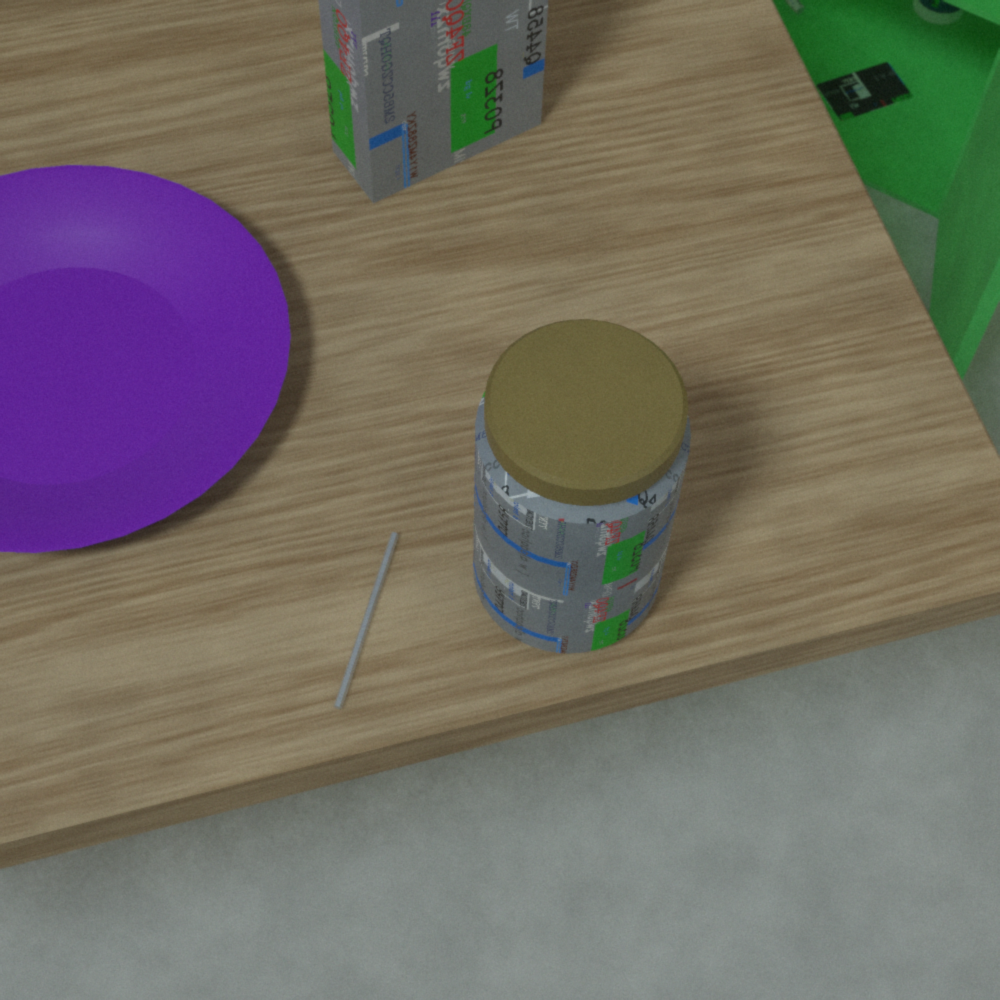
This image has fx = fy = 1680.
what is distance of the jar located at (577,483) to the camera
Roughly 22 inches from the viewpoint.
How far away from the viewer does the surface at (581,833) sit?
I'd say 52 inches.
Check whether the surface at (645,431) lies at a greater depth than the surface at (334,130).
No.
